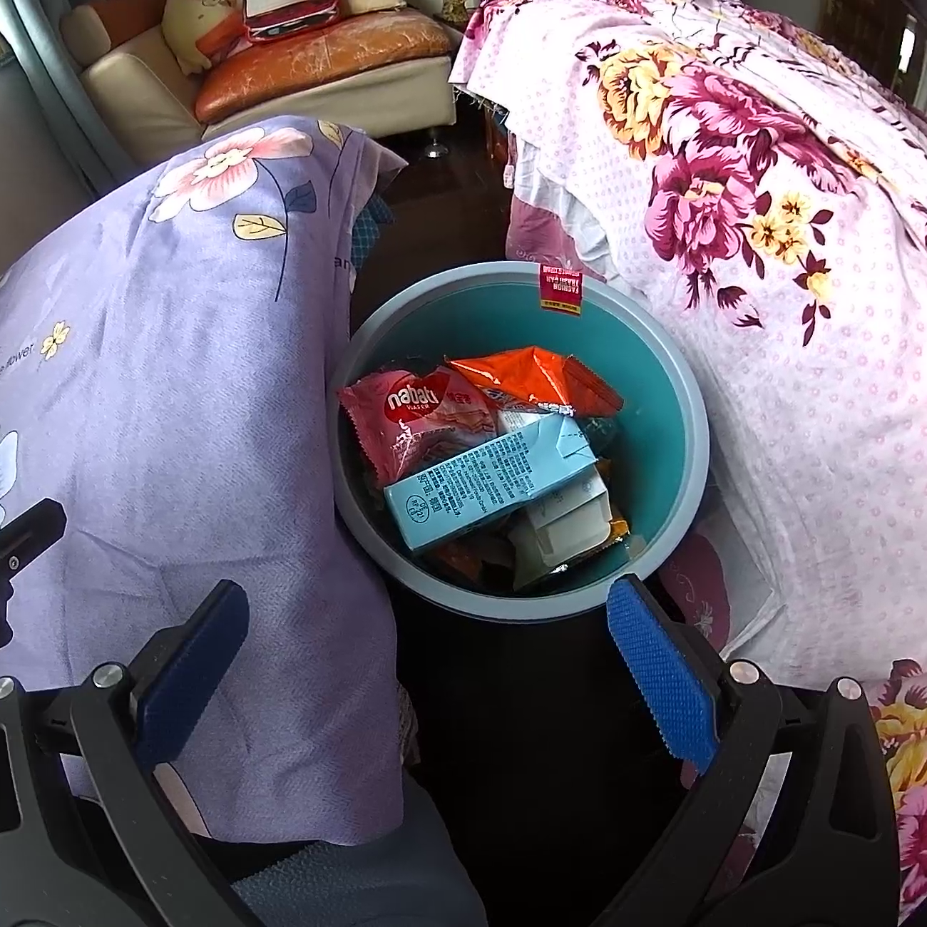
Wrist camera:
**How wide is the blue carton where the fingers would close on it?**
1.6 inches

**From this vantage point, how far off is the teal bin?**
12.1 inches

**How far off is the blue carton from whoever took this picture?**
9.4 inches

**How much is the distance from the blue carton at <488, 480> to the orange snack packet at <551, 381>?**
2.8 inches

